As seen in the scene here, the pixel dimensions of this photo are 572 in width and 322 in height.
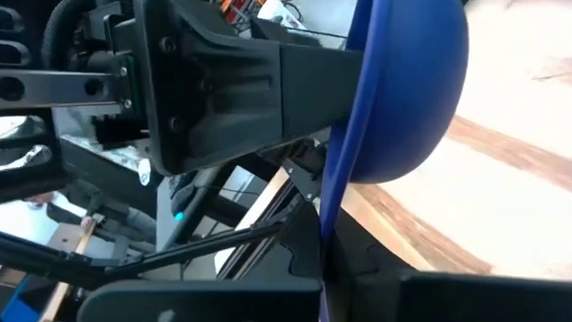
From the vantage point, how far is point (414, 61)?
82mm

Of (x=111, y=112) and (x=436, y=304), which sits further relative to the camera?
(x=111, y=112)

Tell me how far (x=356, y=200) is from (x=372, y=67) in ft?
1.361

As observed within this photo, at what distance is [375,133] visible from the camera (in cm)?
8.8

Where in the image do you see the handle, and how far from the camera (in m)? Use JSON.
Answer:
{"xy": [336, 211], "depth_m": 0.085}

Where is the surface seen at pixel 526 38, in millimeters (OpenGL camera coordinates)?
(293, 149, -378)

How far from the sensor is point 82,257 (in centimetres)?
48.7

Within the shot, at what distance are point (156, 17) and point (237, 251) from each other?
23.33 inches

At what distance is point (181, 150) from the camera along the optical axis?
0.395 feet

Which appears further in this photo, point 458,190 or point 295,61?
point 458,190

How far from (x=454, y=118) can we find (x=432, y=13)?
36.8 cm

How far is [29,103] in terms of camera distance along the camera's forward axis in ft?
0.300

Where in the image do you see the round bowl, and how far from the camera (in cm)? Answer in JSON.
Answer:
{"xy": [409, 82], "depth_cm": 8.3}

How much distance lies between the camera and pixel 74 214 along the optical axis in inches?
110.29

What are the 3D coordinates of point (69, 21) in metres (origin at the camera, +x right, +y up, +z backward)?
(-0.077, 0.050, -0.110)

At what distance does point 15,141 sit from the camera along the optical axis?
0.101m

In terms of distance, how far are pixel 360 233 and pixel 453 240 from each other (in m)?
0.302

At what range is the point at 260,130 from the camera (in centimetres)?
11.4

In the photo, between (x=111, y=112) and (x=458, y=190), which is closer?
(x=111, y=112)
